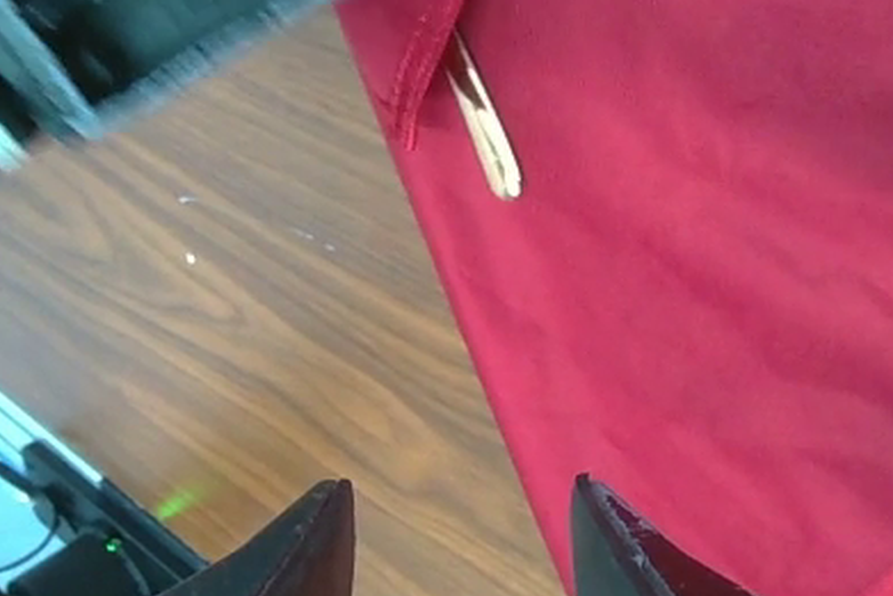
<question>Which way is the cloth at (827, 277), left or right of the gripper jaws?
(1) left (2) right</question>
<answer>2</answer>
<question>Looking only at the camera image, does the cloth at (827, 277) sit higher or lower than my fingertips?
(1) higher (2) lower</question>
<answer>1</answer>
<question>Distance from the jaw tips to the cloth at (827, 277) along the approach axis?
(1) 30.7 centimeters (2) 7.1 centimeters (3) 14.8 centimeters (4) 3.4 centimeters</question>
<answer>2</answer>
